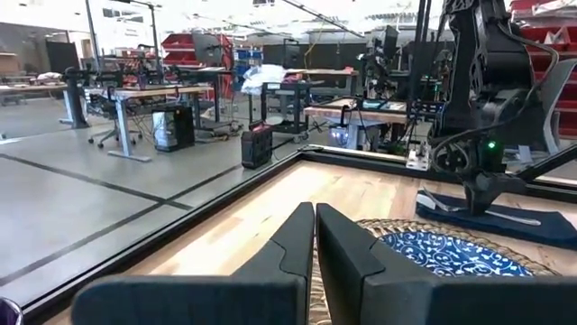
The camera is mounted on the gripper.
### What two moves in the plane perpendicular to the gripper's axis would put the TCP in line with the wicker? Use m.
0.138 meters to the right and 0.204 meters down

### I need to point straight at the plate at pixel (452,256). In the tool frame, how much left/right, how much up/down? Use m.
0.203 meters to the right and 0.191 meters down

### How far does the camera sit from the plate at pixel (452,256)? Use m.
0.385 meters

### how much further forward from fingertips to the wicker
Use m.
0.320 meters

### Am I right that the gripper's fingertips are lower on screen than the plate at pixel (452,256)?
no

